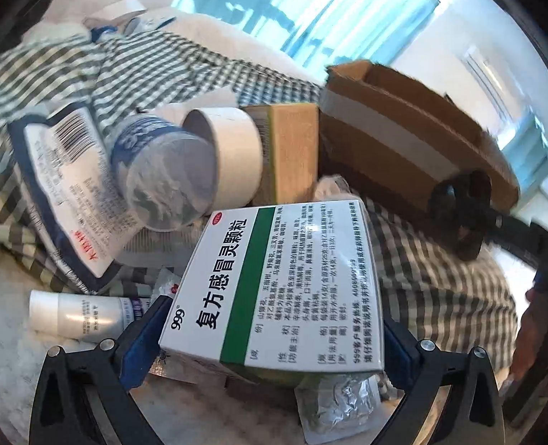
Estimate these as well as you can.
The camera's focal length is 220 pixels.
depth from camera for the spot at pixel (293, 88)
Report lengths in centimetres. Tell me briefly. Approximately 38.7cm.
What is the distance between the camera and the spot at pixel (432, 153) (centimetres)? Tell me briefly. Roughly 17.6cm from the viewpoint.
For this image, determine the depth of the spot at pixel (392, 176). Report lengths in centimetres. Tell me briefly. Maybe 22.3cm.
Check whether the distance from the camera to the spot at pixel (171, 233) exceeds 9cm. Yes
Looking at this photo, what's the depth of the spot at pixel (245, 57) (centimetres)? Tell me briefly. Approximately 38.6cm.
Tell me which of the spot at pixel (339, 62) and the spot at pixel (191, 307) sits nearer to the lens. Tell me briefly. The spot at pixel (191, 307) is nearer.
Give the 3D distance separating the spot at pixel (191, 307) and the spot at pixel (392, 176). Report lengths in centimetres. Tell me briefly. About 23.9cm, straight-line.
